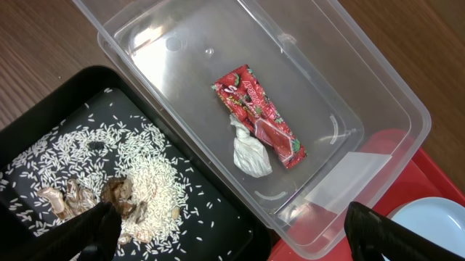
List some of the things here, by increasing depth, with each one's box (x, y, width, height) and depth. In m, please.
crumpled white tissue: [230, 114, 42, 64], 0.260 m
black tray: [0, 67, 271, 194], 0.267 m
red snack wrapper: [211, 65, 96, 103], 0.279 m
clear plastic container: [74, 0, 357, 260], 0.313 m
light blue bowl: [389, 197, 76, 60], 0.323 m
red tray: [269, 130, 196, 131], 0.330 m

